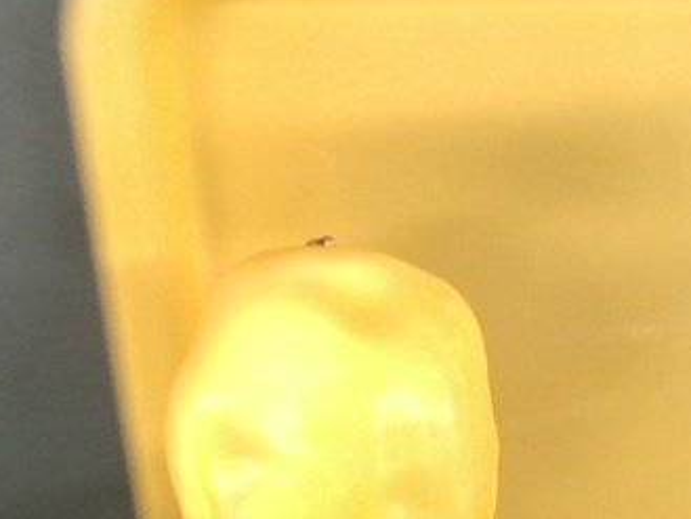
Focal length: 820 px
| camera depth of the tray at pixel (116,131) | 20.4 centimeters. |
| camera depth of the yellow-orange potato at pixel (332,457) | 12.3 centimeters. |
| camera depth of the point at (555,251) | 26.0 centimeters. |
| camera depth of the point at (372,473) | 12.5 centimeters. |
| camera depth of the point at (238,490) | 12.4 centimeters. |
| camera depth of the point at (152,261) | 21.6 centimeters. |
